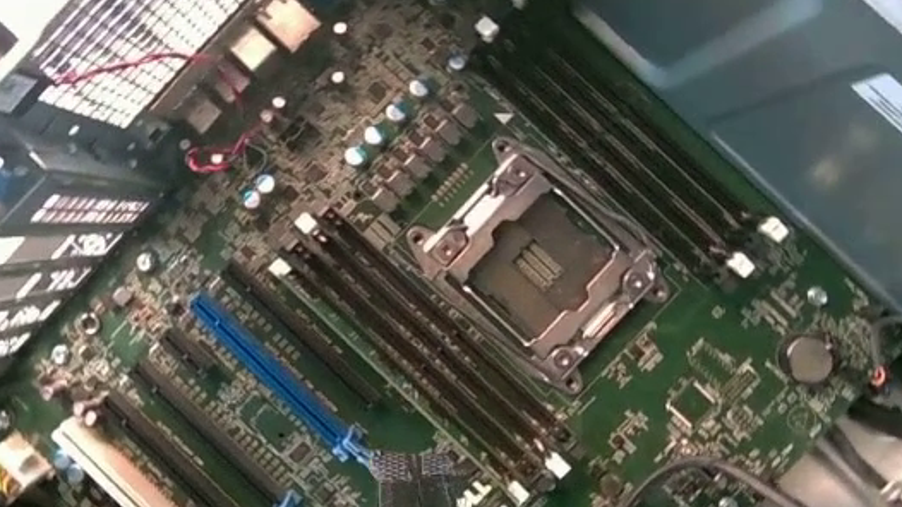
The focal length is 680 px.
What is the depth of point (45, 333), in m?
0.315
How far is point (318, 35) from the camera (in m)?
0.310
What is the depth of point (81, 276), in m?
0.304
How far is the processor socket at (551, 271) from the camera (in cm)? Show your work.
Physical span ≈ 8.5 cm
Endpoints: (472, 197), (612, 328)
Span in pixels = √((612 − 472)² + (328 − 197)²) = 192 px
Distance from the camera = focal length × physical span ÷ span in pixels = 680 × 8.5 ÷ 192 = 30.1 cm
